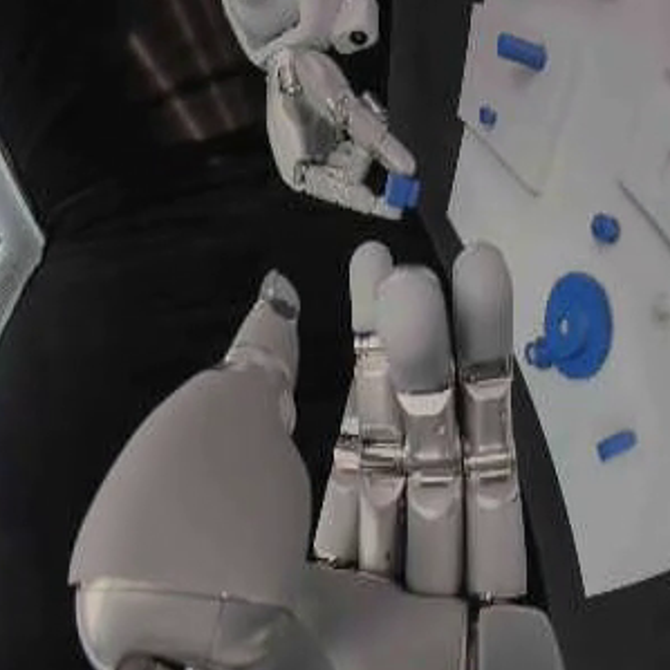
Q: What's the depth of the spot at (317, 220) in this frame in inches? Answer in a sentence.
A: It's 47.0 inches away.
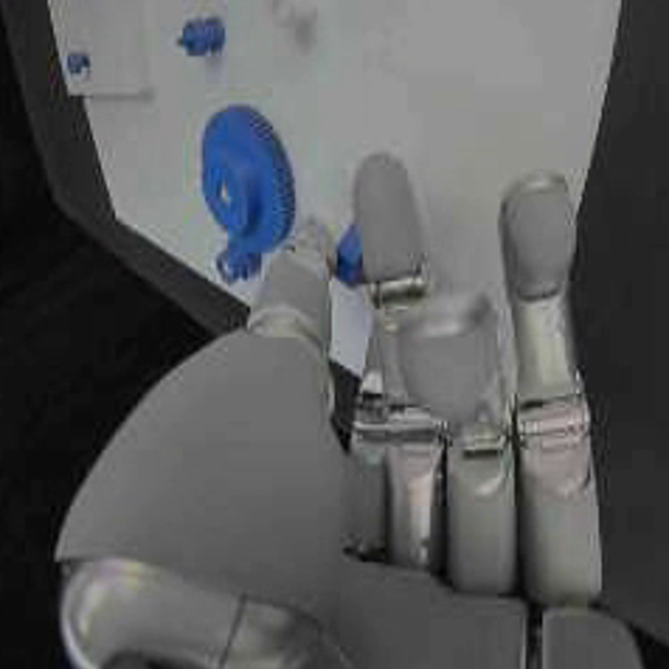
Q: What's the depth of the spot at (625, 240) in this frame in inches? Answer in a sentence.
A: It's 4.0 inches away.
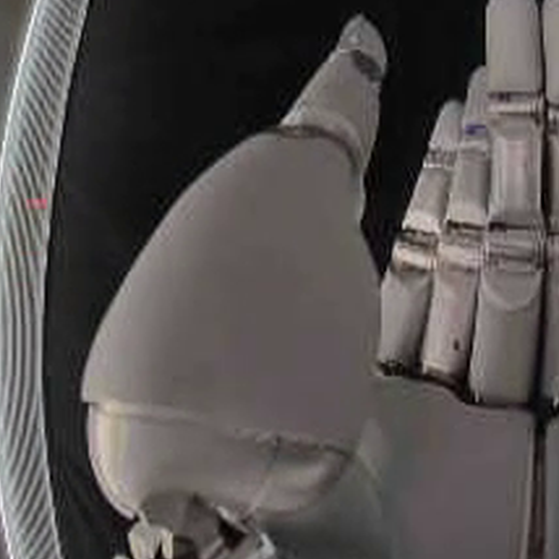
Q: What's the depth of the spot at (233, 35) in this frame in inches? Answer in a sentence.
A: It's 33.1 inches away.
